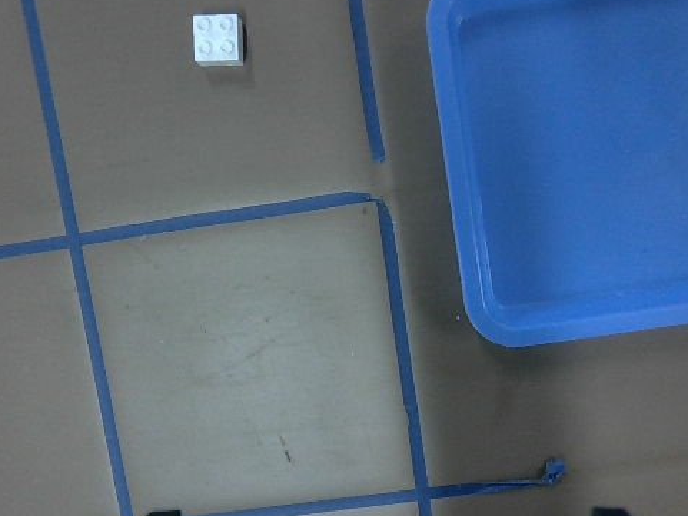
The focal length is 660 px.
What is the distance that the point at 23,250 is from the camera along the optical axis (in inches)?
20.43

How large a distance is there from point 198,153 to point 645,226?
0.340 meters

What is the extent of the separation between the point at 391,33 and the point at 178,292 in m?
0.254

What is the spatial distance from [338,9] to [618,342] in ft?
1.073

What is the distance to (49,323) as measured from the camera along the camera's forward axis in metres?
0.524

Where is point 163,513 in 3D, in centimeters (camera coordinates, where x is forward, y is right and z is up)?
(14.1, -3.9, -5.5)

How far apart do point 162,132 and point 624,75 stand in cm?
34.3

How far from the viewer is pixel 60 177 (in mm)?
512

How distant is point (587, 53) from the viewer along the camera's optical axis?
0.481 meters

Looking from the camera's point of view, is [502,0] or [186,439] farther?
[186,439]

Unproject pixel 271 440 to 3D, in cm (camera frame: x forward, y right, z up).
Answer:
(52.6, -5.8, -14.7)

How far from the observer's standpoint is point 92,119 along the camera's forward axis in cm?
50.6

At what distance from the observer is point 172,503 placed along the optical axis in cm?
53.5

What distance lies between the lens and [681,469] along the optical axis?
514 mm

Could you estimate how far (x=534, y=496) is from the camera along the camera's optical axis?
0.521 m

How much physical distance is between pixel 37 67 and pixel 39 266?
0.152 m

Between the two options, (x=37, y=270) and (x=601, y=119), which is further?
(x=37, y=270)

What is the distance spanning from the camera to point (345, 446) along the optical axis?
0.524 meters

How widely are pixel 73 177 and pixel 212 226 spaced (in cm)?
11.4

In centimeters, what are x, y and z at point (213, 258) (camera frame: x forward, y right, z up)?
(51.3, -10.1, 0.0)

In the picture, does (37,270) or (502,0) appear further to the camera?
(37,270)
